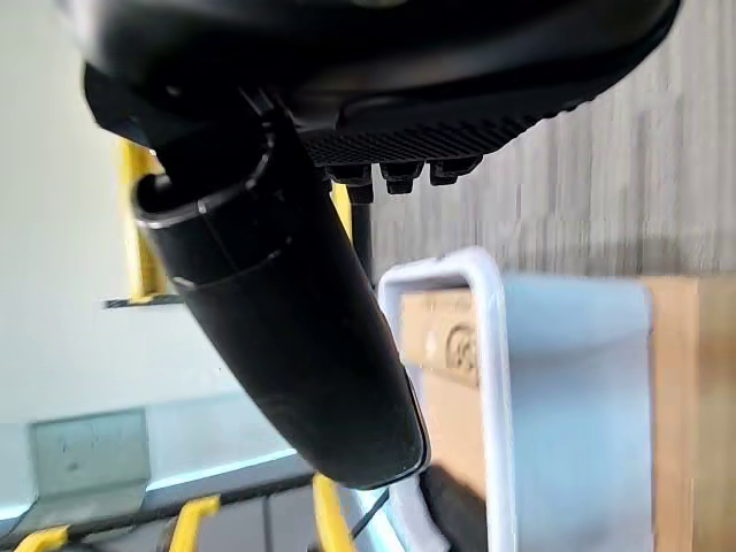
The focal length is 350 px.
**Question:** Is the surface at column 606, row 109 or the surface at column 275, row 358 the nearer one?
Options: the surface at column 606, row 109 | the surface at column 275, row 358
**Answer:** the surface at column 275, row 358

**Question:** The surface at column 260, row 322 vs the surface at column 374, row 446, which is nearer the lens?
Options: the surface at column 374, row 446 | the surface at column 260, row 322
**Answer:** the surface at column 260, row 322

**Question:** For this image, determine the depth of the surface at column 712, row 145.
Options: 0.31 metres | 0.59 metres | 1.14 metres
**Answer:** 0.59 metres

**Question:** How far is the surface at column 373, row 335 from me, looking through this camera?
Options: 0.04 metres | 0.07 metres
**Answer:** 0.07 metres

